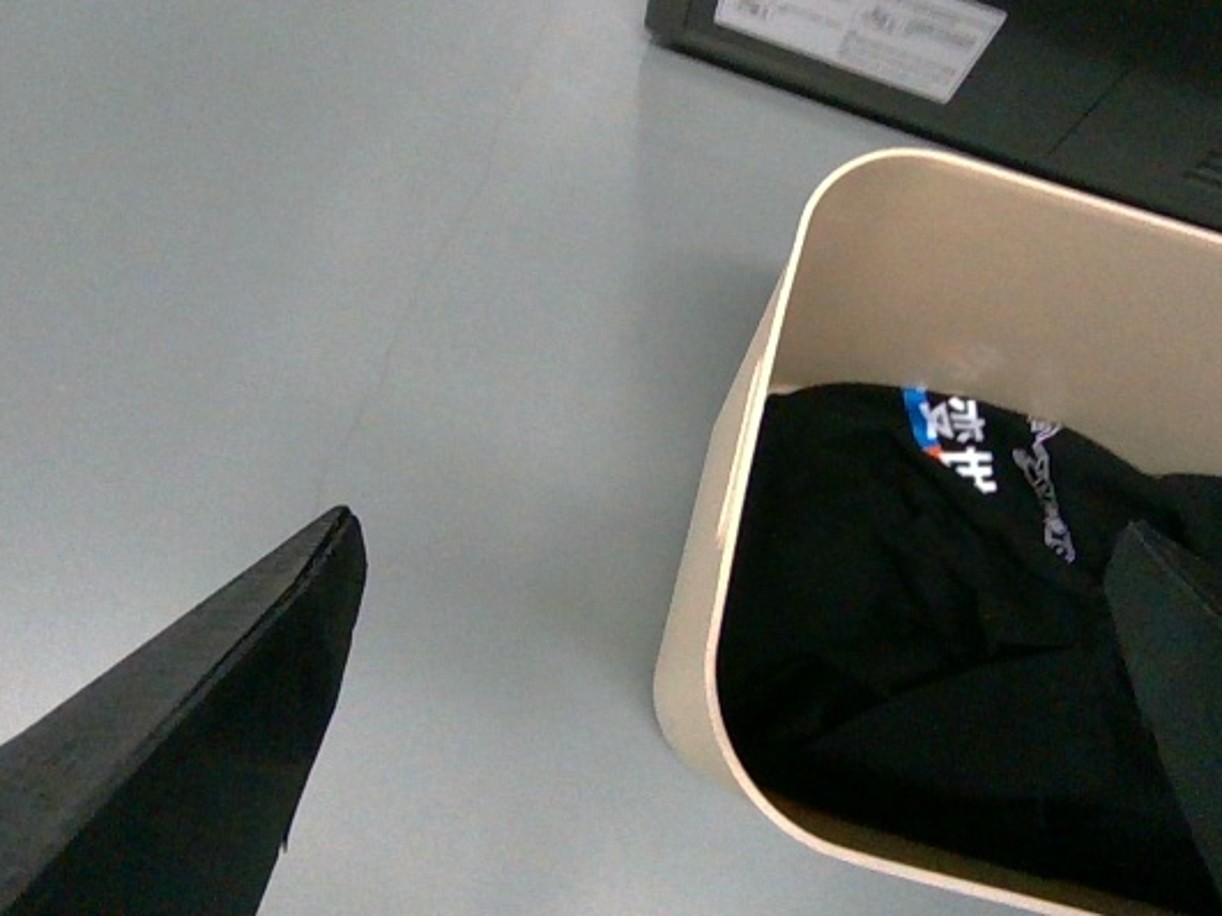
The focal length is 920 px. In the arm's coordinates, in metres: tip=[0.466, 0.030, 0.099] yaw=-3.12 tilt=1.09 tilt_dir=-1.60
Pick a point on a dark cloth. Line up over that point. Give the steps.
Dark cloth: pixel (926, 687)
Going straight down, the gripper lands at: (572, 861)
Gap right in the image: about 0.163 m
Gap up in the image: about 0.072 m
Image right, in the arm's axes = (cos(yaw), sin(yaw)) = (cos(-3.12), sin(-3.12)) = (-1.000, -0.022)
Image up, in the arm's axes = (-sin(yaw), cos(yaw)) = (0.022, -1.000)
Move = gap right * image right + gap up * image up = 0.163 * (-1.000, -0.022) + 0.072 * (0.022, -1.000) = (-0.161, -0.076) m
Target = tip + move = (0.466, 0.030) + (-0.161, -0.076) = (0.305, -0.046) m
Distance to move = sqrt((-0.161)^2 + (-0.076)^2) = 0.178 m
Already lined up (within 0.02 m)? 0.178 >= 0.02, so no
